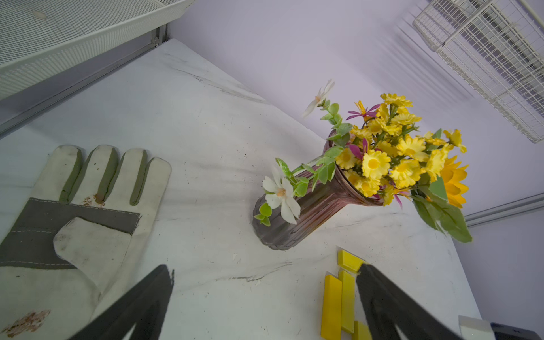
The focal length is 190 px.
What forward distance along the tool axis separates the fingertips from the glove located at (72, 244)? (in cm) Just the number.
10.2
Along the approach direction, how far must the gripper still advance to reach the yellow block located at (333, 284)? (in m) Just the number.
0.169
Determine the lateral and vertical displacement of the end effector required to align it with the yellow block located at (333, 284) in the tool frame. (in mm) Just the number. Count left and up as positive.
-125, -262
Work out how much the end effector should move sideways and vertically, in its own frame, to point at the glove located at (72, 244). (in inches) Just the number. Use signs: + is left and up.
+9.1, -3.6
